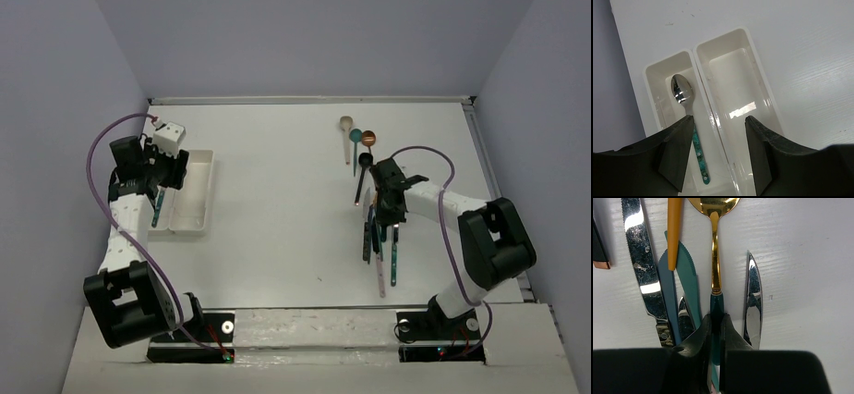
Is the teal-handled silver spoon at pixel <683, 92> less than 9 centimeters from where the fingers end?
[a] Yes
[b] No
b

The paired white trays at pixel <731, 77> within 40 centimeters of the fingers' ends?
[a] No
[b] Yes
b

